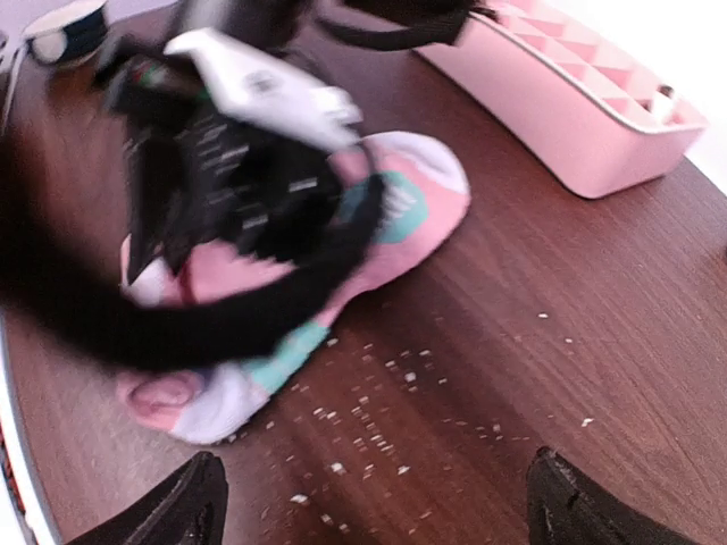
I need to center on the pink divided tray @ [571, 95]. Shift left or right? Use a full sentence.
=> To bring the tool in line with the pink divided tray, nudge it right.
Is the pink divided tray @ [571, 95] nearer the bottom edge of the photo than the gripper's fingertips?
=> No.
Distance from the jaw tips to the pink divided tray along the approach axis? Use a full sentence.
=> The forward offset of the pink divided tray from the gripper's fingertips along the approach axis is 8.0 inches.
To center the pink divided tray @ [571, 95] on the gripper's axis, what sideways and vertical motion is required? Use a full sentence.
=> To center the pink divided tray @ [571, 95] on the tool axis, the gripper moves 5.7 inches to the right and 4.3 inches up.
